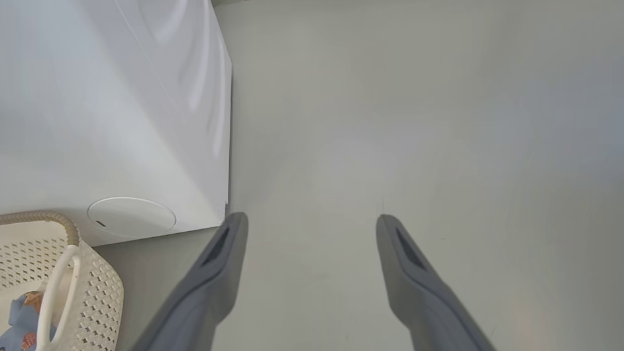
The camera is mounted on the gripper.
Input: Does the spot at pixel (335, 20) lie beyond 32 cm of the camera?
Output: yes
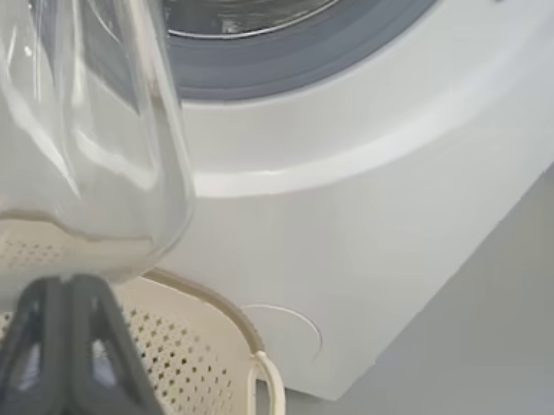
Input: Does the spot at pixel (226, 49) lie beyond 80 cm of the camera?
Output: no
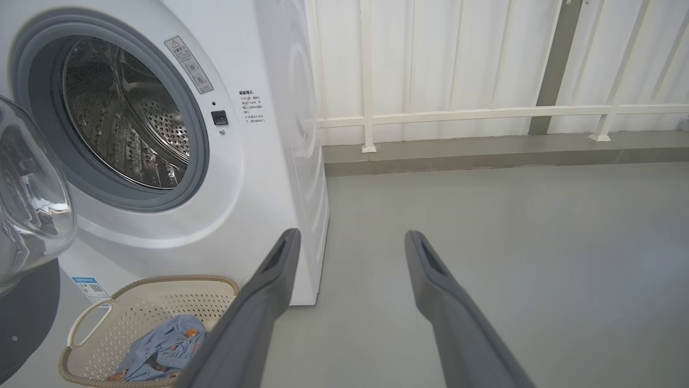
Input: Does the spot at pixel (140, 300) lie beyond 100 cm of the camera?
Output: no
